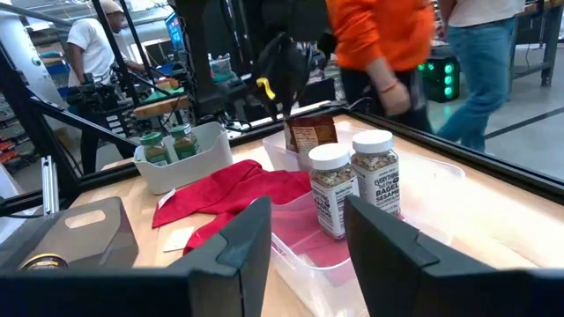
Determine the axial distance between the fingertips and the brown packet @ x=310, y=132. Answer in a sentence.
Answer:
In the pointing direction, the distance still to close between the jaws and the brown packet @ x=310, y=132 is 32.7cm.
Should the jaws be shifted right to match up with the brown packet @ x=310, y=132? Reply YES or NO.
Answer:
YES
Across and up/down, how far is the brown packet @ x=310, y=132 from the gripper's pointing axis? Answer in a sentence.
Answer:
In the gripper's frame, pointing the fingers straight at the brown packet @ x=310, y=132 calls for a shift of 3.1cm right and 5.9cm down.
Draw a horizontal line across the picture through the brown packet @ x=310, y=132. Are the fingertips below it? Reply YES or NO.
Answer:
YES.
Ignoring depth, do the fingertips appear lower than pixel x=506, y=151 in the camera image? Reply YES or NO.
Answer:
YES.
